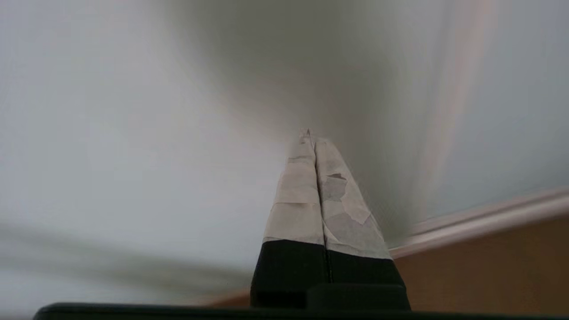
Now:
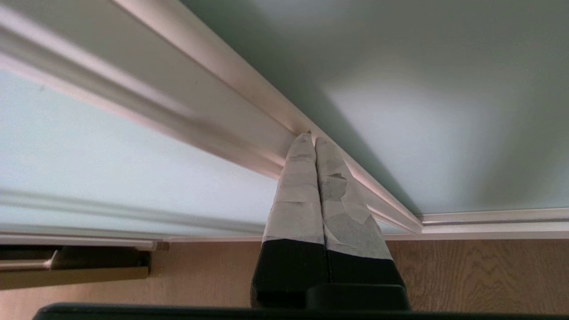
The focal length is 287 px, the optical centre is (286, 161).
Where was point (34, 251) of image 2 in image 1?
out of view
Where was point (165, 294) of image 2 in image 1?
out of view
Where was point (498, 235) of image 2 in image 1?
[395, 259]
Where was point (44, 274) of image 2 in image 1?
out of view
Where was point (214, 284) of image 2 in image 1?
out of view
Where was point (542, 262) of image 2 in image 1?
[428, 275]
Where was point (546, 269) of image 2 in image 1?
[432, 279]
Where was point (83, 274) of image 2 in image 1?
out of view
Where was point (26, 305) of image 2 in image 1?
out of view
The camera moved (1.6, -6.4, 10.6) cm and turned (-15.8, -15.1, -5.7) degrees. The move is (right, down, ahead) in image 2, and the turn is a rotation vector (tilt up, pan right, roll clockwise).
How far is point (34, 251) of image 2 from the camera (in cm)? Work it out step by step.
Same point in image 1: out of view, so can't triangulate
Depth: about 96.1 cm
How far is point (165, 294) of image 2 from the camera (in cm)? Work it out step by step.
Same point in image 1: out of view, so can't triangulate
Depth: about 107.7 cm
